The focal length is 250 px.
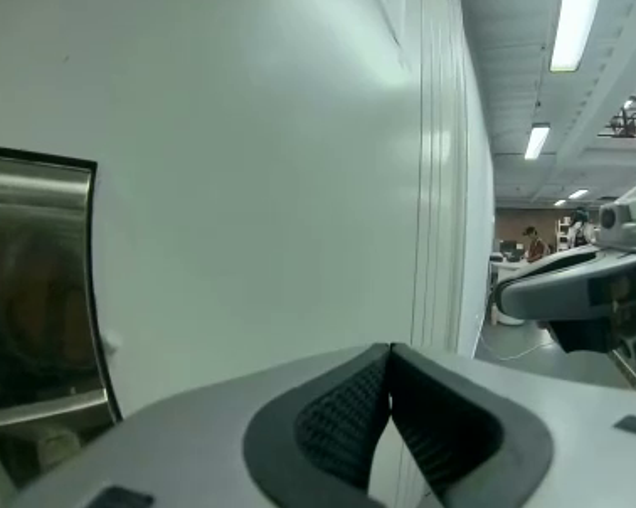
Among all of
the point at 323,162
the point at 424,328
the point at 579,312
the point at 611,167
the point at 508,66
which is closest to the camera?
the point at 579,312

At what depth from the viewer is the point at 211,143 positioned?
0.15 metres

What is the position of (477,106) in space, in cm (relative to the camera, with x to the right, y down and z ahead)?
(100.3, -96.4, 126.5)

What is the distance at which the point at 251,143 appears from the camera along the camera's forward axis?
0.564 ft

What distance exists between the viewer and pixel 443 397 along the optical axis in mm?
72

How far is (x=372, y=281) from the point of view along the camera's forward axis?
0.33 metres

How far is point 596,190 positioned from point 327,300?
474.9 centimetres

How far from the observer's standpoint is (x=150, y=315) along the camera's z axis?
13.7 cm

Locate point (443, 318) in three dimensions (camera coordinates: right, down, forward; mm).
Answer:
(361, 202, 686)

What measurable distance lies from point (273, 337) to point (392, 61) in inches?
15.69

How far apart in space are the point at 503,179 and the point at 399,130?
3861 millimetres

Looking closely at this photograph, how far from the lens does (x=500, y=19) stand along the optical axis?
96.2 centimetres

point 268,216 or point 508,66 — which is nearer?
point 268,216

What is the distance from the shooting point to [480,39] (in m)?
1.21

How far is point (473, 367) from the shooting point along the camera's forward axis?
78mm

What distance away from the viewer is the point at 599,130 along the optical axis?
149.1cm

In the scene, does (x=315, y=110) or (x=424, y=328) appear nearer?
(x=315, y=110)

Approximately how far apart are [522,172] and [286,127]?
4124 millimetres

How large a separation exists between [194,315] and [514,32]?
7.419ft

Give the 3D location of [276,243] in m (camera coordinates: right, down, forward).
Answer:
(-0.032, -0.008, 0.204)

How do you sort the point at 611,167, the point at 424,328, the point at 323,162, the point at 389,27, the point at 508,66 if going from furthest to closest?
the point at 611,167 → the point at 508,66 → the point at 424,328 → the point at 389,27 → the point at 323,162

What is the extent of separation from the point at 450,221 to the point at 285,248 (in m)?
0.61

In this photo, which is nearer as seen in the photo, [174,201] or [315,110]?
[174,201]
